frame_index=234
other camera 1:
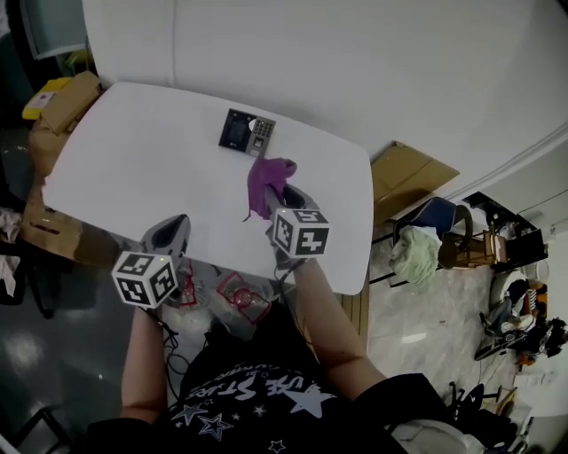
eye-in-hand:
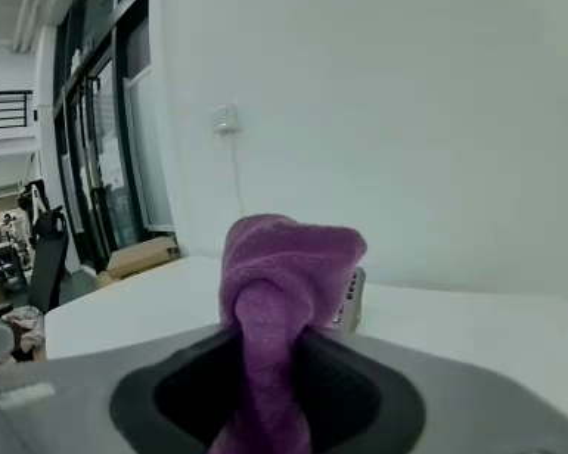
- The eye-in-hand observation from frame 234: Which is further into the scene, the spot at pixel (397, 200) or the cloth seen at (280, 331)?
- the spot at pixel (397, 200)
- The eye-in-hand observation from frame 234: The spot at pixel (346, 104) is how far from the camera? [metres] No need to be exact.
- ~0.53 metres
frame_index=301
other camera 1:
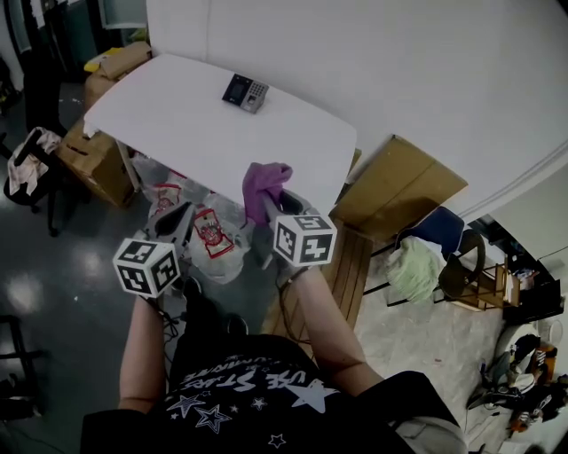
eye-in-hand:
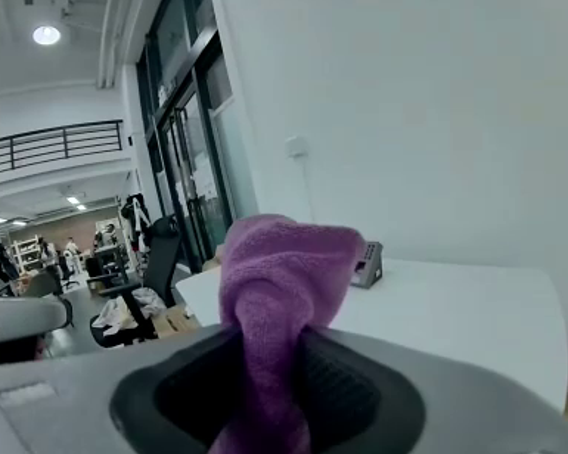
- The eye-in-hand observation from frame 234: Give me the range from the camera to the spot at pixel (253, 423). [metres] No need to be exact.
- ~0.09 metres
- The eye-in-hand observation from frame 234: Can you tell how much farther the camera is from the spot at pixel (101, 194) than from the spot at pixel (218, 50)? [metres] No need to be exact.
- ~1.30 metres
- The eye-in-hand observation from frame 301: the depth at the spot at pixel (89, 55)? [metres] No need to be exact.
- ~3.18 metres
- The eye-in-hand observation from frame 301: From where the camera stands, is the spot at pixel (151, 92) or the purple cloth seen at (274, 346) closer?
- the purple cloth seen at (274, 346)
